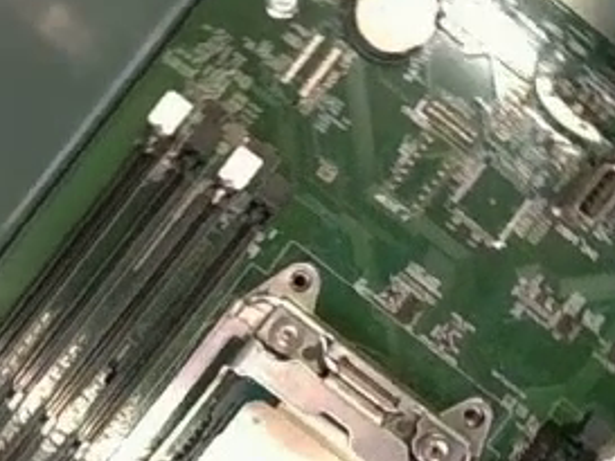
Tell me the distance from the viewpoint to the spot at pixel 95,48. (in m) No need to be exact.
Close to 0.18 meters.
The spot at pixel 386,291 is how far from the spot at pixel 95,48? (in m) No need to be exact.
Somewhere around 0.10 meters.
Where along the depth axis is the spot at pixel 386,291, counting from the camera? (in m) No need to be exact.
Its depth is about 0.23 meters.
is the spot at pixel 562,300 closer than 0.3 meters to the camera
yes
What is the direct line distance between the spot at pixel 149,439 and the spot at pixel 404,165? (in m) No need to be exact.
I'd say 0.09 meters.
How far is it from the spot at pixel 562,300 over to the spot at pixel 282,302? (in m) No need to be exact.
Around 0.07 meters.
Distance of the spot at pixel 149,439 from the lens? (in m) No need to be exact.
The depth is 0.22 meters.
